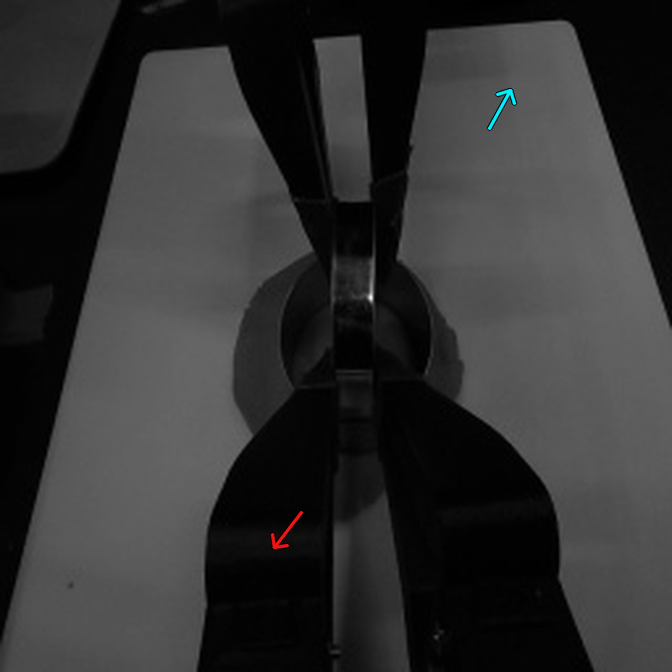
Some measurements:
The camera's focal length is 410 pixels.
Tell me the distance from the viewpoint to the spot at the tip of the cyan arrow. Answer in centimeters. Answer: 19.6 centimeters
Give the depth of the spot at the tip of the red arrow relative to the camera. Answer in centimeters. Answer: 7.1 centimeters
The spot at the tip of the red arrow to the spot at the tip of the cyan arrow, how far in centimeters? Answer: 19.5 centimeters
